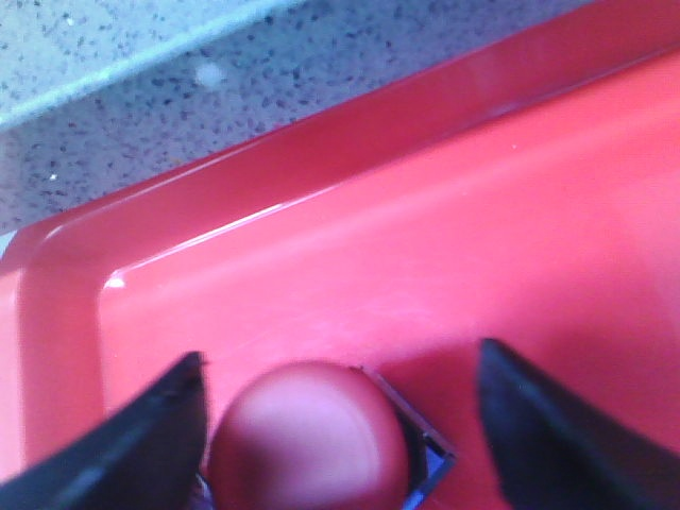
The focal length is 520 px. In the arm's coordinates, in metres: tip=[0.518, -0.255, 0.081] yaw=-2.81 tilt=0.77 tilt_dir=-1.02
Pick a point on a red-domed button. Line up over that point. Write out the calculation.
Red-domed button: at (307, 442)
Going straight down, the gripper lands at: (350, 386)
Offset right in the picture ≈ -0.004 m
Offset up in the picture ≈ -0.012 m
Picture right, in the arm's axes = (cos(yaw), sin(yaw)) = (cos(-2.81), sin(-2.81)) = (-0.946, -0.326)
Picture up, in the arm's axes = (-sin(yaw), cos(yaw)) = (0.326, -0.946)
Move = offset right × picture right + offset up × picture up = -0.004 × (-0.946, -0.326) + (-0.012) × (0.326, -0.946) = (0.000, 0.013) m
Target = tip + move = (0.518, -0.255) + (0.000, 0.013) = (0.518, -0.242) m
Length of the move = √(0.000² + 0.013²) = 0.013 m
Lined up before the move (within 0.02 m)? 0.013 < 0.02, so yes
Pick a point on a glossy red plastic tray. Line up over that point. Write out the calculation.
Glossy red plastic tray: at (372, 213)
Going straight down, the gripper lands at: (350, 386)
Offset right in the picture ≈ -0.001 m
Offset up in the picture ≈ 0.067 m
Picture right, in the arm's axes = (cos(yaw), sin(yaw)) = (cos(-2.81), sin(-2.81)) = (-0.946, -0.326)
Picture up, in the arm's axes = (-sin(yaw), cos(yaw)) = (0.326, -0.946)
Move = offset right × picture right + offset up × picture up = -0.001 × (-0.946, -0.326) + 0.067 × (0.326, -0.946) = (0.023, -0.063) m
Target = tip + move = (0.518, -0.255) + (0.023, -0.063) = (0.541, -0.318) m
Length of the move = √(0.023² + (-0.063)²) = 0.067 m
Lined up before the move (within 0.02 m)? 0.067 ≥ 0.02, so no
